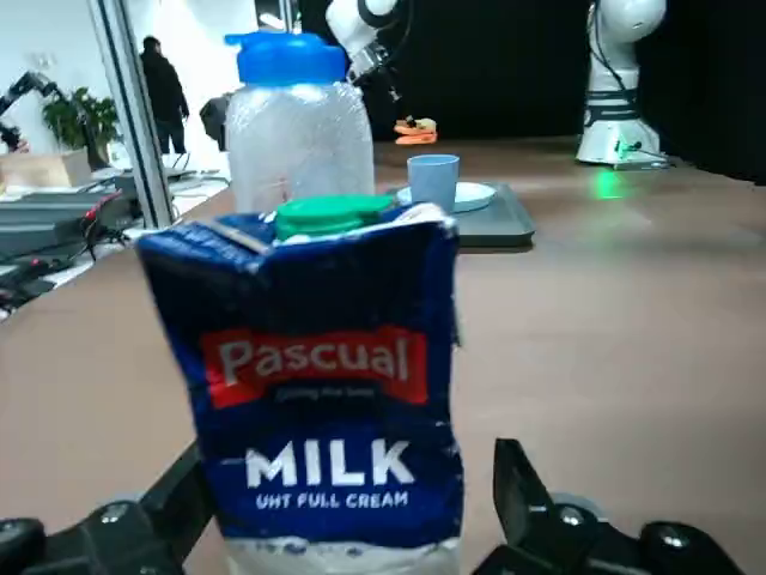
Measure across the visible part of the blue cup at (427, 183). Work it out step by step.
True span ~ 7.1 cm
Opposite edges: (409, 183), (456, 183)
Apparent span = 456 - 409 = 47 px
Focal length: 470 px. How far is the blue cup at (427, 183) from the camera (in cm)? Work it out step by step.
Distance = focal length * true span / apparent span = 470 * 7.1 / 47 = 71.0 cm
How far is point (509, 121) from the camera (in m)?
1.807
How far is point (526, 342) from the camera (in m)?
0.432
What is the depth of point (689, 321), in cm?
44.9
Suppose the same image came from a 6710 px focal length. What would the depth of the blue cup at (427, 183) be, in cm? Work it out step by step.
Distance = focal length * true span / apparent span = 6710 * 7.1 / 47 = 1013.6 cm
